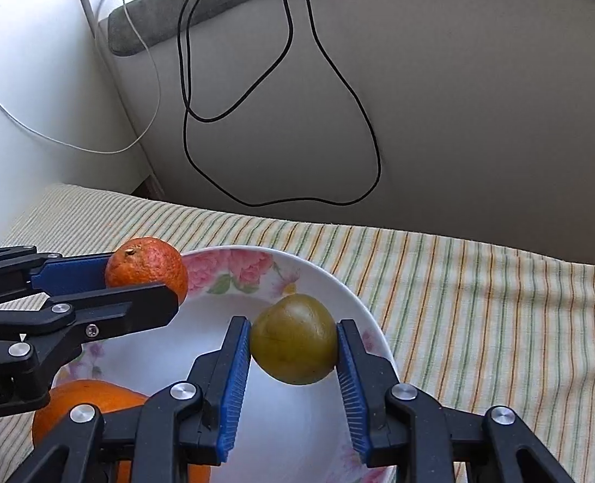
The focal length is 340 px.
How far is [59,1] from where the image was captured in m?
0.316

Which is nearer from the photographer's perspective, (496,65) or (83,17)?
(496,65)

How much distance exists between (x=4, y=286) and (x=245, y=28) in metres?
0.346

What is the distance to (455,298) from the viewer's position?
17.4cm

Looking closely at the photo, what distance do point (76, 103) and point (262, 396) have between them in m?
0.519

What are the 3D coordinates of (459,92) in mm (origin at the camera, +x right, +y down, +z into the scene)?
(167, -153, 293)

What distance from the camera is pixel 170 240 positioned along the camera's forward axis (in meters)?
0.251

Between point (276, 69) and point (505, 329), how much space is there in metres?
0.345

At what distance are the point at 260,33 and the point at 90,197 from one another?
0.885 feet

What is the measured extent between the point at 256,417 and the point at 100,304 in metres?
0.090

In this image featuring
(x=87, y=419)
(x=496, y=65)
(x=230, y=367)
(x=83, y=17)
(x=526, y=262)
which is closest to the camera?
(x=87, y=419)

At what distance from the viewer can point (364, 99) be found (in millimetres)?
345

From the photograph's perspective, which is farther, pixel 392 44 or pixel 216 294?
pixel 392 44

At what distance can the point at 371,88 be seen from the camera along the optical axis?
13.07 inches

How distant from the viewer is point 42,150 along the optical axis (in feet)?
1.253

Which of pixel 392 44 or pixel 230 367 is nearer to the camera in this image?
pixel 230 367

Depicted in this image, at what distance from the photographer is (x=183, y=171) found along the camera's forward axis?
1.792ft

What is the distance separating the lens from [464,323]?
162mm

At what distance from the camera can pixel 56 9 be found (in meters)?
0.318

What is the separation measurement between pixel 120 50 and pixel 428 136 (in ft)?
1.473

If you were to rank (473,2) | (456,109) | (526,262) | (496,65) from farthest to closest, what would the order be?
(456,109) → (496,65) → (473,2) → (526,262)

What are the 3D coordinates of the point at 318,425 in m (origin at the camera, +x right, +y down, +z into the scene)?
(0.010, 0.080, 0.130)

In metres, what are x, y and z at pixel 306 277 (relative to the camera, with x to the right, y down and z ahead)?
(0.004, 0.018, 0.167)
